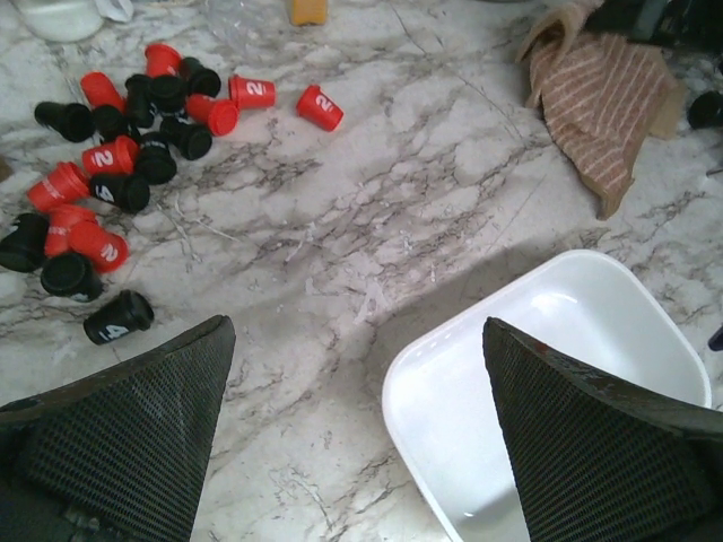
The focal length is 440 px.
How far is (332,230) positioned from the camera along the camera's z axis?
41.7 cm

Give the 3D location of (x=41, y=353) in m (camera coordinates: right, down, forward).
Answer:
(-0.252, 0.064, 0.344)

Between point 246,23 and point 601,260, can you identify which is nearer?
point 601,260

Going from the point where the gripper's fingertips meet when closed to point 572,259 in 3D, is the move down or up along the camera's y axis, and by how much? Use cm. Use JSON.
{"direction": "up", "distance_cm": 2.9}

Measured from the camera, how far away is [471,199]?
45.2cm

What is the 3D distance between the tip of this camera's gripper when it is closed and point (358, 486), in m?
0.24

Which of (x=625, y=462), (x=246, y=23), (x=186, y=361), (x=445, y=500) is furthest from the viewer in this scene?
(x=246, y=23)

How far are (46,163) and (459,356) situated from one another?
417 mm

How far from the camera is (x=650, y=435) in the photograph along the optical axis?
0.06 meters

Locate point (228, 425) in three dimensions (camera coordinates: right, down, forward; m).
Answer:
(-0.103, 0.119, 0.343)

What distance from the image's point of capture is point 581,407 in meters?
0.08

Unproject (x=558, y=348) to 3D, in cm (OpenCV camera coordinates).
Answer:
(18.0, 6.9, 40.1)

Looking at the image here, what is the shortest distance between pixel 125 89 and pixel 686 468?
1.732ft

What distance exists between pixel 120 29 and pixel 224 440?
44.6cm

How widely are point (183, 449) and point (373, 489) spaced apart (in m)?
0.27

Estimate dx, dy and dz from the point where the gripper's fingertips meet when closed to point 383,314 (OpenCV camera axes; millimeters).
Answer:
(26, 19, 244)

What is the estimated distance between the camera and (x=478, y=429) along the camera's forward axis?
36.6 centimetres

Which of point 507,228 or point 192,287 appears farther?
point 507,228

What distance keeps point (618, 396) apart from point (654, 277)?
442 millimetres

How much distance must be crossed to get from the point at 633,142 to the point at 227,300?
46.5cm

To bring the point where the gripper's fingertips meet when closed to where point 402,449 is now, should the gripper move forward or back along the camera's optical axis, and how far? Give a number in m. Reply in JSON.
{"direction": "forward", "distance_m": 0.150}

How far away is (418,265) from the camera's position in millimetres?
416

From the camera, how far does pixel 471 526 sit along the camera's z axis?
0.34 meters

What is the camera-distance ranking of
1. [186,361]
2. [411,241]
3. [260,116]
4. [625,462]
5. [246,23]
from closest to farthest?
1. [625,462]
2. [186,361]
3. [411,241]
4. [260,116]
5. [246,23]

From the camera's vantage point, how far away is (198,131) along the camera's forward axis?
403 mm

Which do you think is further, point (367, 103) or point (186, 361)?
point (367, 103)

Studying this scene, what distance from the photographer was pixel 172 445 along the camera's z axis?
4.10 inches
